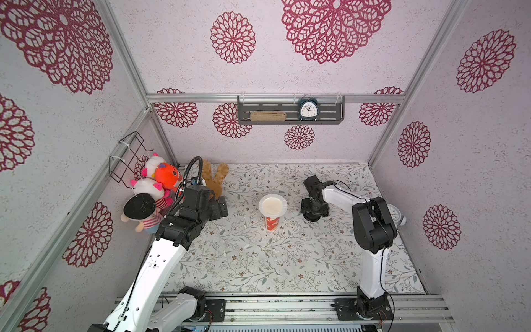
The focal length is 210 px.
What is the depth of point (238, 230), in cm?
96.7
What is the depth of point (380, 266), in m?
0.593
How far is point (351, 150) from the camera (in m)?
1.227
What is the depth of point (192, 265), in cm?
86.4
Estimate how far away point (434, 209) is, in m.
0.827
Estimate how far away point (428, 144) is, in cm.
85.3
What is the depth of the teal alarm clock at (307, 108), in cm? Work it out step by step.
Physical span ≈ 9.2 cm
Edge pixels: (307, 98), (307, 119)
Apparent span = 119 - 98 = 21 px
Depth = focal length · physical span / apparent span = 210 · 9.2 / 21 = 92.0 cm
